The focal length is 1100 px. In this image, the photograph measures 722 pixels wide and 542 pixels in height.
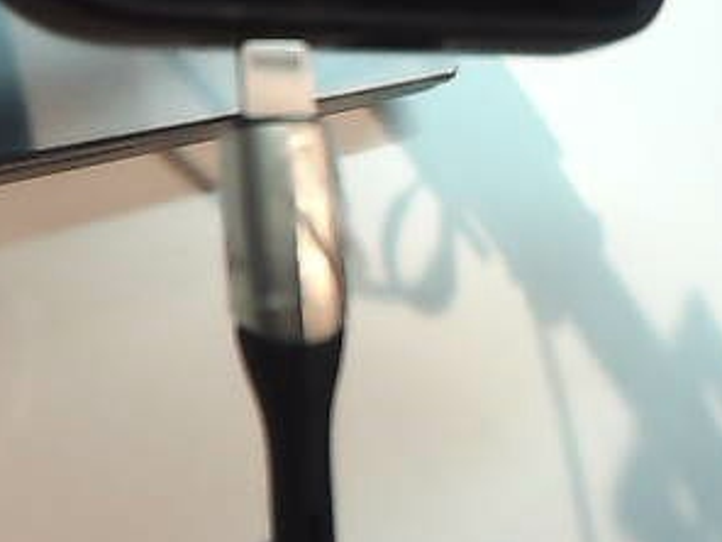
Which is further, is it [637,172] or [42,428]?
[637,172]

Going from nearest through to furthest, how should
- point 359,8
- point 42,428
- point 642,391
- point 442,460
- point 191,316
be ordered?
point 359,8 → point 42,428 → point 191,316 → point 442,460 → point 642,391

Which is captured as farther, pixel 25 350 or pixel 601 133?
pixel 601 133

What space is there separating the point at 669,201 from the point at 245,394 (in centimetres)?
21.3

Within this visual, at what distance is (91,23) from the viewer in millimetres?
91

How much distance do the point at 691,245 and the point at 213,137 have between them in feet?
0.709

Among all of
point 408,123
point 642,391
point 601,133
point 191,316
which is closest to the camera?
point 191,316

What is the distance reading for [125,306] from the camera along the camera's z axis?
0.219 metres

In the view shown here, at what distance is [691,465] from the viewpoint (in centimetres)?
34.8

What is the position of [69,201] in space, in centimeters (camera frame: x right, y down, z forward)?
(-5.6, -1.4, 21.6)

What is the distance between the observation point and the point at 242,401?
0.232 metres

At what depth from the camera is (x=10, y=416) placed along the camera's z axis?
19.7 centimetres

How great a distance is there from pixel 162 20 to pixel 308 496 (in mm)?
41

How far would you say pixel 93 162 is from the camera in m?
0.217

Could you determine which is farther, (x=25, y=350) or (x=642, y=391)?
(x=642, y=391)

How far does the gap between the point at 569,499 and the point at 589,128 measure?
0.129 meters

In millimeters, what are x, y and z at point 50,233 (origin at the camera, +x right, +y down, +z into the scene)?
(-58, -7, 212)

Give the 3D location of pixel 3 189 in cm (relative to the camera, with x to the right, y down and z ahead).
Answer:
(-6.6, -1.5, 20.8)

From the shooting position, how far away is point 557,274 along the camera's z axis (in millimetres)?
328

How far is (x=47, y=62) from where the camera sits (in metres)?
0.199

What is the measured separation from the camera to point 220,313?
0.235 metres

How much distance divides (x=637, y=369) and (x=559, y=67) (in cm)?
10.4

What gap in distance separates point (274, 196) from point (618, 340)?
0.262 meters
